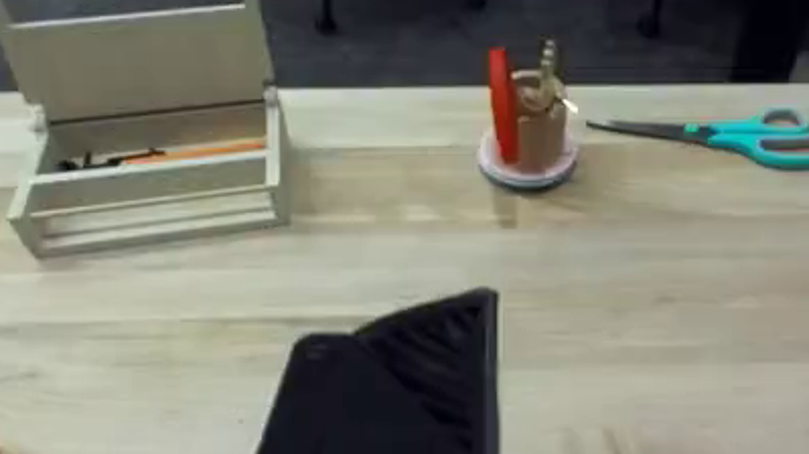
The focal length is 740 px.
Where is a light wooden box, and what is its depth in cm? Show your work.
Position in the image: (142, 82)
Edge pixels: (36, 113), (273, 82)
Apparent span = √((273 − 36)² + (113 − 82)²) = 239 px
Actual span ≈ 18.1 cm
Distance = focal length × actual span / apparent span = 740 × 18.1 / 239 = 56.0 cm
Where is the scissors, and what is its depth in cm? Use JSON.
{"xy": [773, 136], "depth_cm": 62.6}
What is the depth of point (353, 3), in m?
2.51
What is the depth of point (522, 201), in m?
0.58
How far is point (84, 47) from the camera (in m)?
0.55
